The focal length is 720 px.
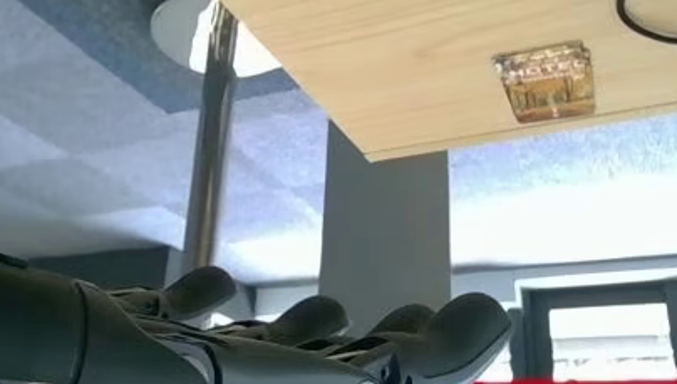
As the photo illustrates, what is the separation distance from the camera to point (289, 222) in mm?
2901

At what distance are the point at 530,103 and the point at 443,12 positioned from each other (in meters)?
0.13

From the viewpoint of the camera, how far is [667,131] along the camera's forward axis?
209.7 cm

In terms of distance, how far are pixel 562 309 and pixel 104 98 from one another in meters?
2.34

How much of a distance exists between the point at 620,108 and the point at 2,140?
7.298ft

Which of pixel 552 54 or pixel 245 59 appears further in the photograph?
pixel 245 59

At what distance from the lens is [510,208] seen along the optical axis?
268.3 centimetres

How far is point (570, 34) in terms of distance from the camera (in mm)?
441

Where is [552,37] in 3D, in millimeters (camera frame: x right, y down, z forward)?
(132, -96, 447)

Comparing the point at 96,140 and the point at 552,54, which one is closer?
the point at 552,54

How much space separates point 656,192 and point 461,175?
673 mm

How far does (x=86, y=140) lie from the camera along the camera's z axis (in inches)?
90.45

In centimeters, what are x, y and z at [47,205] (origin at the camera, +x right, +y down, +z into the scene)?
(-116.9, 5.3, 286.4)

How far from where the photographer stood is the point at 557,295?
3.43 metres

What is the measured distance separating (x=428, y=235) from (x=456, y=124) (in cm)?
55.6

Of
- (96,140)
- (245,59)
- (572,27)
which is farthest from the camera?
(96,140)

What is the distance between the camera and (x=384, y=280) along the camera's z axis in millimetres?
1080

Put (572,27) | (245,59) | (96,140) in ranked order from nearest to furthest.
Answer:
(572,27) < (245,59) < (96,140)

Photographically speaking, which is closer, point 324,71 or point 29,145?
point 324,71

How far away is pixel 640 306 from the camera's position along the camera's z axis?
3309 mm

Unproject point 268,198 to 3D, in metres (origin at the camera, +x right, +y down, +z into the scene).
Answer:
(-0.257, 0.022, 2.663)

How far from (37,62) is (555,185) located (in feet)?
5.51

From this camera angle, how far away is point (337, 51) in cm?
46.5
